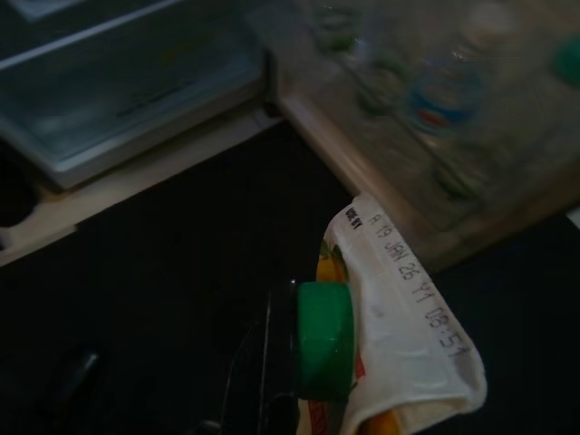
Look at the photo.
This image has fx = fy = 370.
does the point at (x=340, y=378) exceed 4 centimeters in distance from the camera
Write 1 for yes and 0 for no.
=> 1
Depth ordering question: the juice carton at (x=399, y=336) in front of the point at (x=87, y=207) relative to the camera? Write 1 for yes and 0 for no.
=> 1
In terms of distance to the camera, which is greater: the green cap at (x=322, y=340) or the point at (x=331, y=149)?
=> Farther: the point at (x=331, y=149)
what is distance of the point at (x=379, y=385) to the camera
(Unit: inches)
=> I'd say 2.7 inches.
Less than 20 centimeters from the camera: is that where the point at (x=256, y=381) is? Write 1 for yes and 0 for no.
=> 1
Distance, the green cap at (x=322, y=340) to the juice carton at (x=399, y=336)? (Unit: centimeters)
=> About 1.7 centimeters.
